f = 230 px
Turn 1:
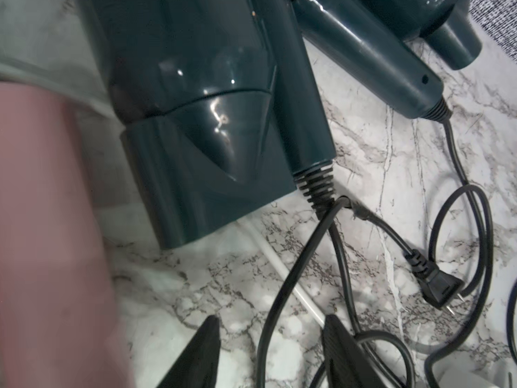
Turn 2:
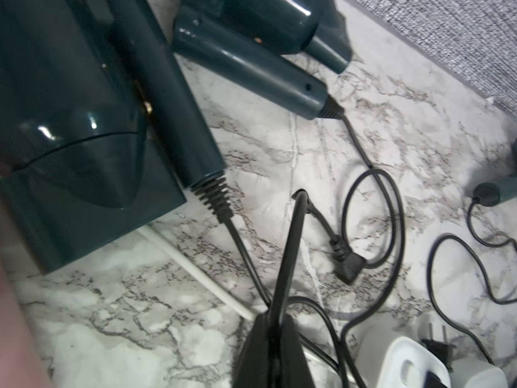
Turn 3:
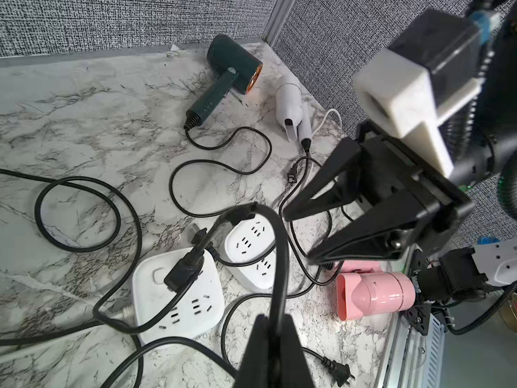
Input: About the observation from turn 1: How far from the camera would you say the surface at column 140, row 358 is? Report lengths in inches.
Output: 4.2 inches
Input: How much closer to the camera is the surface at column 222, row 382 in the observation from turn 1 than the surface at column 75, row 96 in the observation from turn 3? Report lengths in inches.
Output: 9.6 inches
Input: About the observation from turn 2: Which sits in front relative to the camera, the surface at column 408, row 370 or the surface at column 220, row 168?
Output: the surface at column 220, row 168
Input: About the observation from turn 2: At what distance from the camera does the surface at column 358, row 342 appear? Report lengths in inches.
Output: 8.1 inches
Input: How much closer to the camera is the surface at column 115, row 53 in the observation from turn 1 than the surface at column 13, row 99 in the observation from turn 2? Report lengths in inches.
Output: 0.9 inches
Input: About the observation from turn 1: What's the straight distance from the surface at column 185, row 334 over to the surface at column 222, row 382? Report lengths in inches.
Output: 1.2 inches
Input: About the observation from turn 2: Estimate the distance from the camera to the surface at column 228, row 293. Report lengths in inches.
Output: 6.4 inches
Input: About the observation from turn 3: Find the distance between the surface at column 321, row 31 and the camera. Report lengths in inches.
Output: 27.2 inches
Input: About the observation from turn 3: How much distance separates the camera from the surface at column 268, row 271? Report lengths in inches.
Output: 13.6 inches
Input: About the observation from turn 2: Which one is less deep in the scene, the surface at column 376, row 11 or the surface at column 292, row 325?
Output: the surface at column 292, row 325
